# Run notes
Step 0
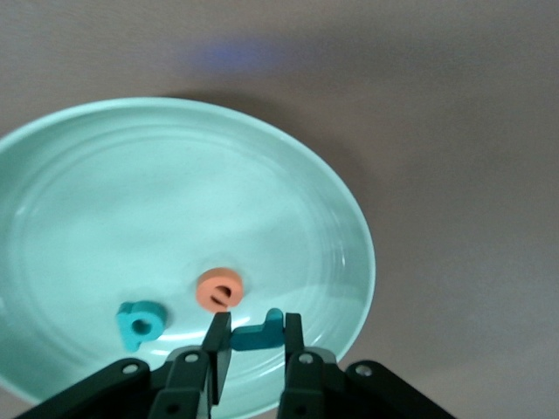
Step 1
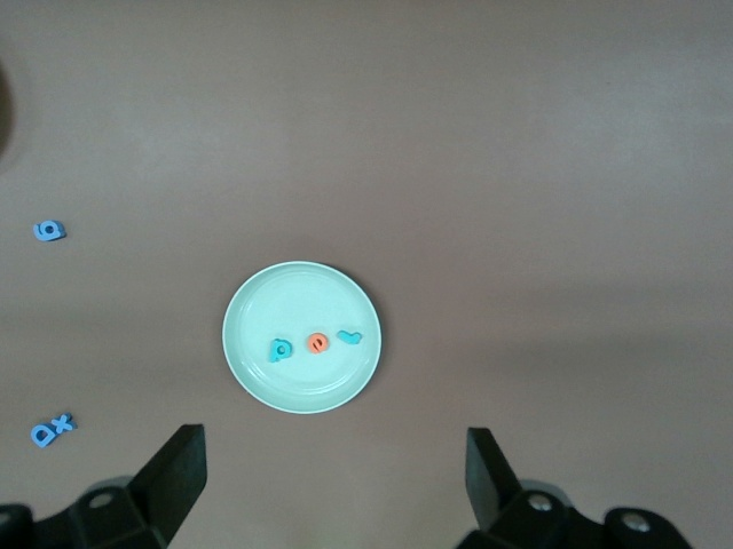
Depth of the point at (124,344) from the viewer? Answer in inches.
Close to 23.2 inches.
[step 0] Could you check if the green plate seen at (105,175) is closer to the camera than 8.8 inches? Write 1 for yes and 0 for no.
1
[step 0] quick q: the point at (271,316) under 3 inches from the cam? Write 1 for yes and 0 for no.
0
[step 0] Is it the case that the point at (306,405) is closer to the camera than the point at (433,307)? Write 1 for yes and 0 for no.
1
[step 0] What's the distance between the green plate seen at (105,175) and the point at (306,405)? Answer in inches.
~5.0 inches
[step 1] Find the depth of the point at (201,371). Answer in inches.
Looks like 23.3 inches.
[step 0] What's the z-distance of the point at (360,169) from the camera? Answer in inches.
Somewhere near 6.7 inches.
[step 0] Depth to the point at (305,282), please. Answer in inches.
7.5 inches.
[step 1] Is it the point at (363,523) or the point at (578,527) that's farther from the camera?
That would be the point at (363,523).
